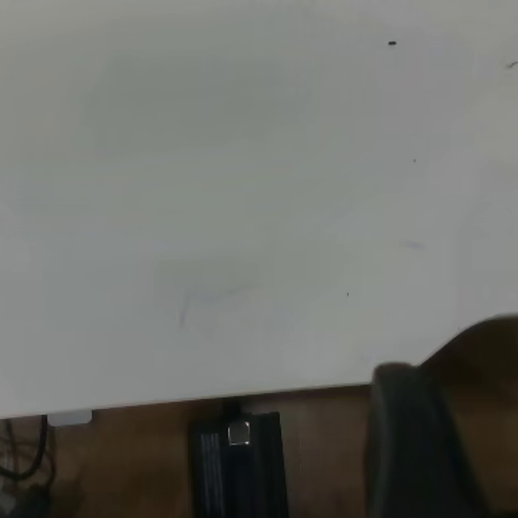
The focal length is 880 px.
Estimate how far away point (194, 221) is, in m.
0.407
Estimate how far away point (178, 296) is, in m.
0.400
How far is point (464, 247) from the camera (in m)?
0.402
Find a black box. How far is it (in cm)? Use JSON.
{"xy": [236, 490], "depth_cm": 117.4}
